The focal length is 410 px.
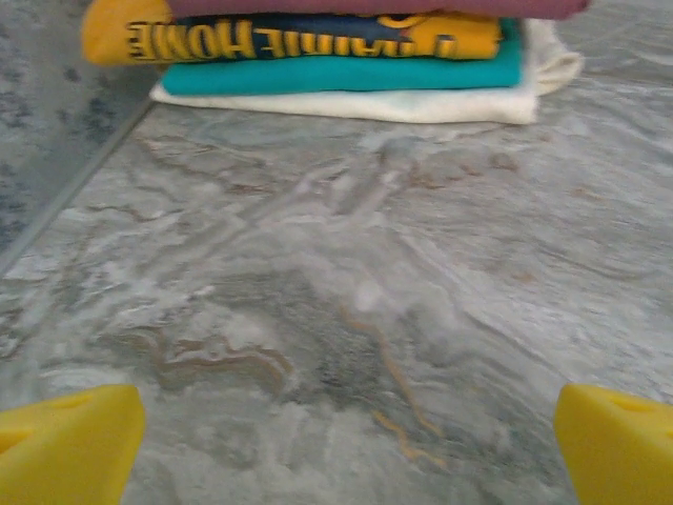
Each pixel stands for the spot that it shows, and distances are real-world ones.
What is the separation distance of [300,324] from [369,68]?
157 millimetres

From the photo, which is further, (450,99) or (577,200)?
(450,99)

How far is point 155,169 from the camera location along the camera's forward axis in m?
0.24

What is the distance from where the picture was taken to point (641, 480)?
0.221ft

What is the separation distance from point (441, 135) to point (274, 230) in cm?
11.3

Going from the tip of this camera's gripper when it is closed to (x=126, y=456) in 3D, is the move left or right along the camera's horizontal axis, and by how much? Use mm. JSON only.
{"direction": "left", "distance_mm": 48}

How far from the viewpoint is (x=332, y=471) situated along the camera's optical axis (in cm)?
13.3

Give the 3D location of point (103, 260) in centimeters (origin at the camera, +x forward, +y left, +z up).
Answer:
(20.3, 11.8, -0.4)

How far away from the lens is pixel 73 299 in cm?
18.9

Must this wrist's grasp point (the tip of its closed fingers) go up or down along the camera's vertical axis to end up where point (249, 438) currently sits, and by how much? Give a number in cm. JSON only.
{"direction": "down", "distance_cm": 2.9}

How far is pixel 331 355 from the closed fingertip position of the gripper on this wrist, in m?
0.07

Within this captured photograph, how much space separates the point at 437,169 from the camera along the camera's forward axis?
0.22 metres

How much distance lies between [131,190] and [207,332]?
113 mm

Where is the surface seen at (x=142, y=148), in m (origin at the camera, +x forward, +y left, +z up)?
(0.260, 0.126, 0.066)

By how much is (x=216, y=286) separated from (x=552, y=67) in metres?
0.23

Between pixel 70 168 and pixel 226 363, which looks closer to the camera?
pixel 226 363

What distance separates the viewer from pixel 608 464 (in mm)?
76

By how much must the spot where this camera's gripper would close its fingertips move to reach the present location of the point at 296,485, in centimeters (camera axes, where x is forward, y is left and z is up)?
(3.9, 1.6, -4.0)

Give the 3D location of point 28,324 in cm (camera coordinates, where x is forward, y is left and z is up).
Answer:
(18.2, 14.0, -3.2)

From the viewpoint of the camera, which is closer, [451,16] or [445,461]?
[445,461]

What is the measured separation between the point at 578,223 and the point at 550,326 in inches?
2.34

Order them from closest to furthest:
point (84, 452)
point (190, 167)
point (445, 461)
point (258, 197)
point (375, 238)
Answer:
point (84, 452), point (445, 461), point (375, 238), point (258, 197), point (190, 167)

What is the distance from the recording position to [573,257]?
17.7 centimetres

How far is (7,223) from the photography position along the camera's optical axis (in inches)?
10.74

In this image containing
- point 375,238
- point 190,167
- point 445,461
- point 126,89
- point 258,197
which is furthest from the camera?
point 126,89

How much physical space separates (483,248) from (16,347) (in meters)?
0.21

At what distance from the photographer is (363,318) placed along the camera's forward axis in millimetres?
168
